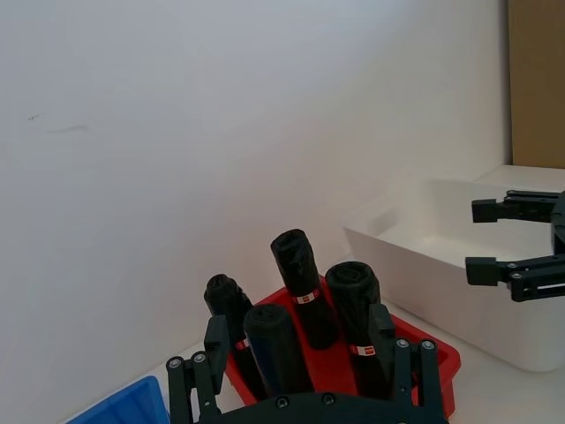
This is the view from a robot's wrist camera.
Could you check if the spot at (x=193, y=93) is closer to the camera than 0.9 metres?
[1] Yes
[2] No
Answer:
[1]
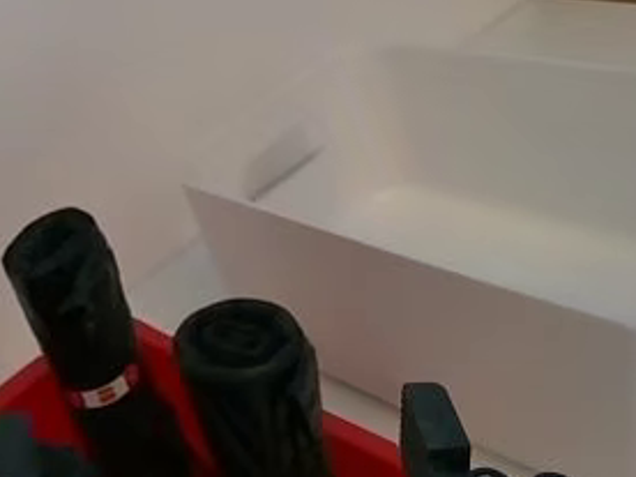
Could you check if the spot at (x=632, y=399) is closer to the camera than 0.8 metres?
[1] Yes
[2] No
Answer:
[1]
